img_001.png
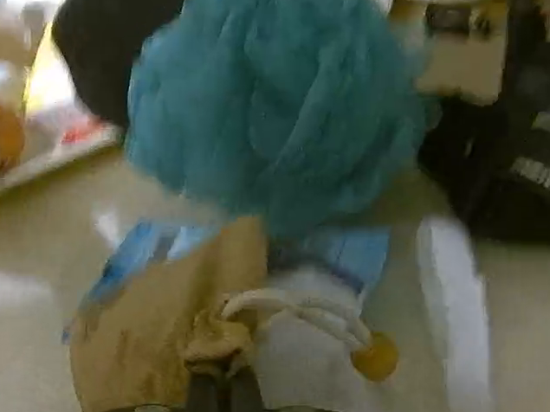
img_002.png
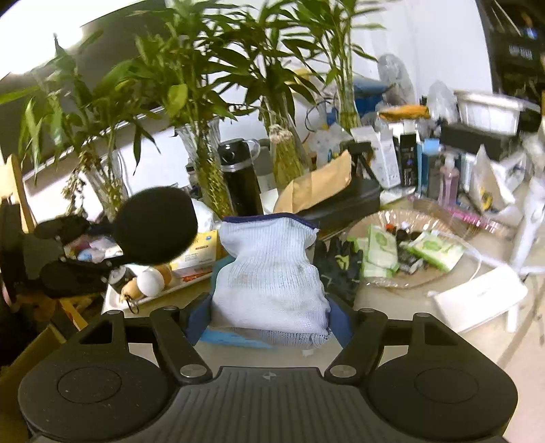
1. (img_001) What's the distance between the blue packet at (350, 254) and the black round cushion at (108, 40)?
approximately 18.8 cm
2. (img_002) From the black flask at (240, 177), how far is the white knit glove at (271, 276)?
approximately 37.6 cm
